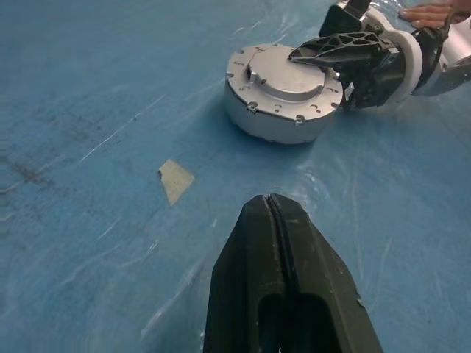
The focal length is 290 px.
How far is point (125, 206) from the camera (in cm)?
17.5
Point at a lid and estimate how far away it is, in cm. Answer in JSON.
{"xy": [287, 73], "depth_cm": 21.0}
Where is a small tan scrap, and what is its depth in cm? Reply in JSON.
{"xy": [175, 180], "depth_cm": 19.3}
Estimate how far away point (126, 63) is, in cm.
25.8
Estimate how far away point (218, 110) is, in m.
0.25
